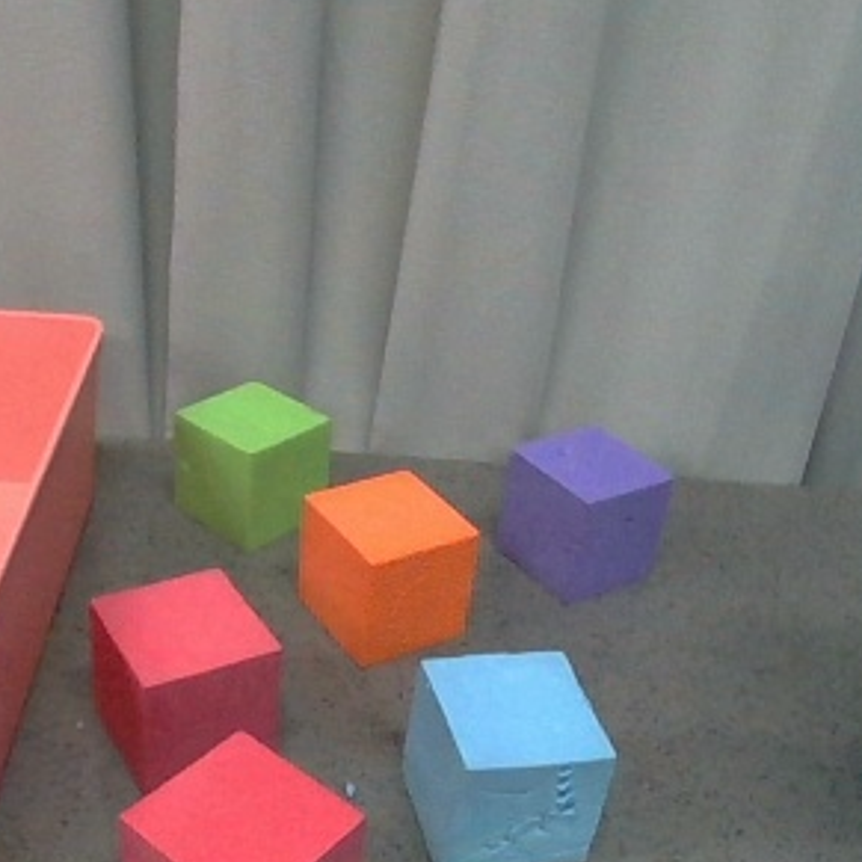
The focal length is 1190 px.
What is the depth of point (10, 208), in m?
0.649
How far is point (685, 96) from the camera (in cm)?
60.3
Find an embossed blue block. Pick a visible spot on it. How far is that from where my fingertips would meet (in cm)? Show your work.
Where the fingertips would meet: at (408, 777), depth: about 10.2 cm
Embossed blue block: at (510, 753), depth: about 42.5 cm
Ahead = object depth - fingertip depth = 42.5 - 10.2 = 32.3 cm
Right of the fingertips: about 7.0 cm
Down from the fingertips: about 5.0 cm
Distance = sqrt(ahead^2 + right^2 + down^2) = sqrt(32.3^2 + 7.0^2 + 5.0^2) = 33.4 cm
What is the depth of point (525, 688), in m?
0.455
